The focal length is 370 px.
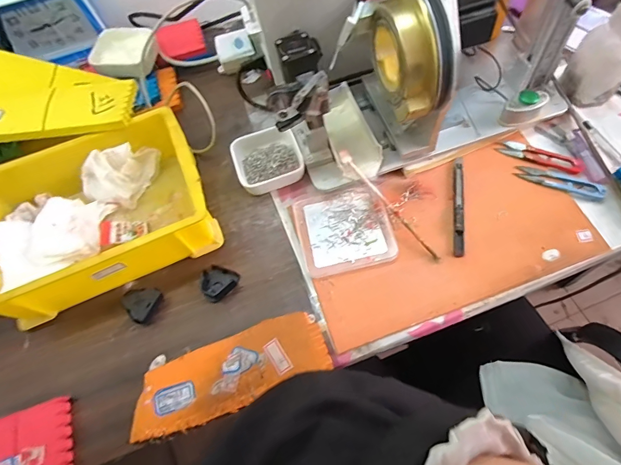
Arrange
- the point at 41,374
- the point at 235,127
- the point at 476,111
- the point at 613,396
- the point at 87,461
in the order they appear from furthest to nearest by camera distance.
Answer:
the point at 235,127
the point at 476,111
the point at 41,374
the point at 87,461
the point at 613,396

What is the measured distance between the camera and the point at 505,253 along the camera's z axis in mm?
400

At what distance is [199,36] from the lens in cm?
61.6

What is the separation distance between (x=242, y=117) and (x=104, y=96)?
0.552ft

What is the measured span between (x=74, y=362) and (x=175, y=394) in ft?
0.424

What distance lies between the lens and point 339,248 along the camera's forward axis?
429 millimetres

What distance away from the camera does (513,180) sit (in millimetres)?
438

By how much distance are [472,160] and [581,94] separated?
0.180 meters

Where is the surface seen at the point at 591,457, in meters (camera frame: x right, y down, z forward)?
(0.189, 0.152, 0.235)

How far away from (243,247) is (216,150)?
16.0 cm

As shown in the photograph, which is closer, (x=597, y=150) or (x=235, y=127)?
(x=597, y=150)

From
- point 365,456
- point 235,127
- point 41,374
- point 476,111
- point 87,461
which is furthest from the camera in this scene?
point 235,127

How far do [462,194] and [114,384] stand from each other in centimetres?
43.8

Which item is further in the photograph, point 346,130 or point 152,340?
point 346,130

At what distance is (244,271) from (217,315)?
0.056 meters

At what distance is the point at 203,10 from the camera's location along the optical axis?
638 mm

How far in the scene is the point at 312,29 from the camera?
0.458 metres

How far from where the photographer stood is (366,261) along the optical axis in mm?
417

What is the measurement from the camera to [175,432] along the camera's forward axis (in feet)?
1.207

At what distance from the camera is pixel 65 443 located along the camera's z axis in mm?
377

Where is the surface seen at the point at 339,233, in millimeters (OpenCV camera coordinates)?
(36, 2, 438)

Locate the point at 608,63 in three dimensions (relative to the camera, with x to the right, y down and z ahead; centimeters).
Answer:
(36.3, -20.6, 42.3)
